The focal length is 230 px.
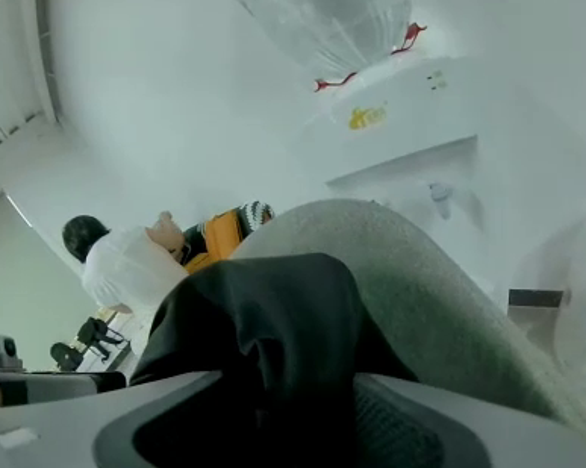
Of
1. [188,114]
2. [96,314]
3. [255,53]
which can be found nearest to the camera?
[255,53]

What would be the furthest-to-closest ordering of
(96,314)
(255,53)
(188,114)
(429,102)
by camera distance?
(96,314), (188,114), (255,53), (429,102)

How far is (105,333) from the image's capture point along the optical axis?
2054 mm

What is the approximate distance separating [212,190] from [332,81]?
29.69 inches

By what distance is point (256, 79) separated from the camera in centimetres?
60.0

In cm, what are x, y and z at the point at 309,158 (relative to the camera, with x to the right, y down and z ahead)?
(3.2, -14.6, 43.8)

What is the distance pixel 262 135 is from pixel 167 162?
2.257ft

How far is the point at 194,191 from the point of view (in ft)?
3.645

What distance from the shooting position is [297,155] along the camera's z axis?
17.75 inches

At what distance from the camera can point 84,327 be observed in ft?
6.516

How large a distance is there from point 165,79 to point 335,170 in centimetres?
85.4

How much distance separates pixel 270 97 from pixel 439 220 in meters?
0.539

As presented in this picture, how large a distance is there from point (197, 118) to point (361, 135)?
72.5 cm

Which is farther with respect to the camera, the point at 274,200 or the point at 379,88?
the point at 274,200

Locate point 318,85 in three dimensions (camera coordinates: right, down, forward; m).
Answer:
(0.055, -0.319, 0.457)

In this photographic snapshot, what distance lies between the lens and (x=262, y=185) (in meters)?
0.838

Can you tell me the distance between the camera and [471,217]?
13.27 inches

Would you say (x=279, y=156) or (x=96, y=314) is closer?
(x=279, y=156)

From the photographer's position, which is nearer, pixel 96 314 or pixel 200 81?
pixel 200 81

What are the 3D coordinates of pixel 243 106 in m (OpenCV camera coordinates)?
(-0.154, -0.405, 0.683)

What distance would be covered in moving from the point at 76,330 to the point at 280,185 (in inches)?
132.12

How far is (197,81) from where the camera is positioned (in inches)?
27.93

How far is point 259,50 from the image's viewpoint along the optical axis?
1.750 feet
